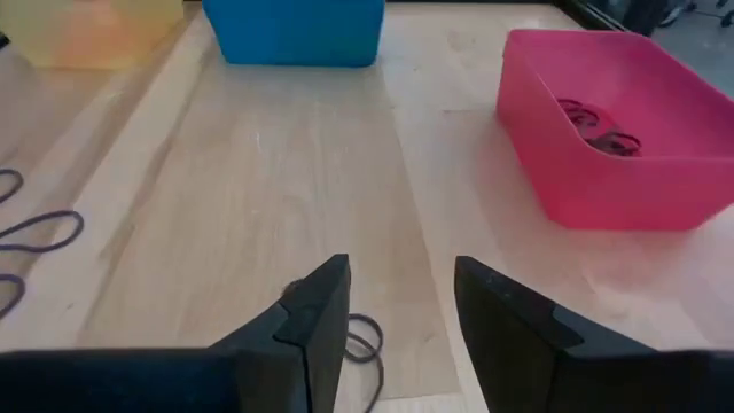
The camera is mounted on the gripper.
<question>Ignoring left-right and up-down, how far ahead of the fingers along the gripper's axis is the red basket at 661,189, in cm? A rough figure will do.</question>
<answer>12</answer>
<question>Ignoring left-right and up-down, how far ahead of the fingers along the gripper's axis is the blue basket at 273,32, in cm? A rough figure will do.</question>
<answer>32</answer>
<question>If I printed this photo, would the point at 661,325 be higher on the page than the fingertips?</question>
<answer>no</answer>
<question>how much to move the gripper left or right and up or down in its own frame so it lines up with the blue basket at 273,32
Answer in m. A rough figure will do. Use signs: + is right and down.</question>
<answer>(-0.11, -0.09)</answer>
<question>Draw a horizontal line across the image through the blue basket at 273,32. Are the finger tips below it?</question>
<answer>yes</answer>
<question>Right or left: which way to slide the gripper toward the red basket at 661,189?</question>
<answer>right</answer>
